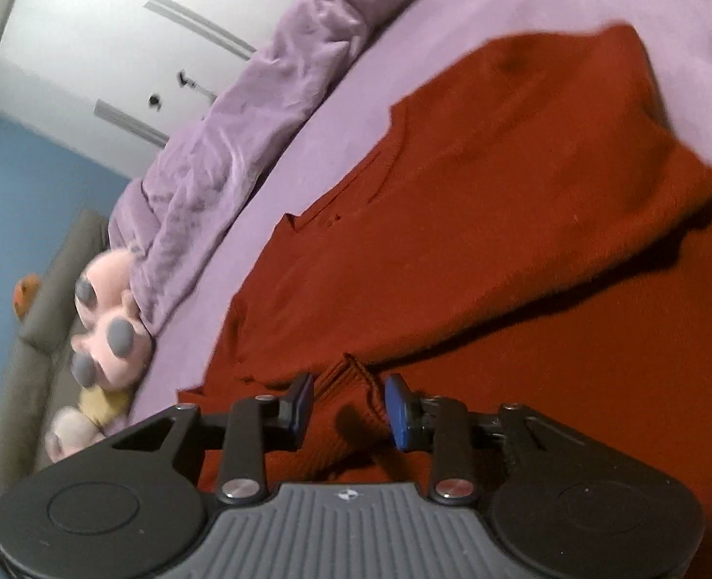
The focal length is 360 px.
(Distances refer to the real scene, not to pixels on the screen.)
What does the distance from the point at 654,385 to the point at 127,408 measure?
124.8 cm

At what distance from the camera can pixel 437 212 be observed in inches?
8.25

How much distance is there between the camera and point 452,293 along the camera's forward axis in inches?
6.72

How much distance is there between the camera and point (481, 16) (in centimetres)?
26.9

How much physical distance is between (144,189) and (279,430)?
1287mm

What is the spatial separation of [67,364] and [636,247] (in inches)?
67.81

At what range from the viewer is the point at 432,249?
7.89 inches

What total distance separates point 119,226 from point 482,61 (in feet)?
4.271

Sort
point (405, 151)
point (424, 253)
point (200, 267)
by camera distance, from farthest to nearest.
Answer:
point (200, 267) > point (405, 151) > point (424, 253)

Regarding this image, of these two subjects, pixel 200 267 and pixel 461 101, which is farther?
pixel 200 267

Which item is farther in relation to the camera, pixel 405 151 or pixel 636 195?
pixel 405 151

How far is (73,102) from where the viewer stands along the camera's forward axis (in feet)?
5.284

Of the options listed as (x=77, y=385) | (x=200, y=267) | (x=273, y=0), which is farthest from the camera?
(x=273, y=0)

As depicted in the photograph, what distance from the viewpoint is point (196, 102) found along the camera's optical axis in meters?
1.861

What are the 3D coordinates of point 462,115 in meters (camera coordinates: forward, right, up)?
(0.223, 0.074, 0.121)

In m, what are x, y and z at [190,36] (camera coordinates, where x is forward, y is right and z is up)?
(1.536, -0.930, 1.450)

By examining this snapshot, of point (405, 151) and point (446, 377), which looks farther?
point (405, 151)

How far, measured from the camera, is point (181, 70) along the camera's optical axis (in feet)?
5.509

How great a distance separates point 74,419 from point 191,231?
749 millimetres

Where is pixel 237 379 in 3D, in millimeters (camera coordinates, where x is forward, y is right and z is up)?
(340, -118, -89)

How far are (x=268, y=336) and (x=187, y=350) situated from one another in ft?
1.250

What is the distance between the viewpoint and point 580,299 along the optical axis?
12.1cm

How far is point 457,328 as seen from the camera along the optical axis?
0.158 metres
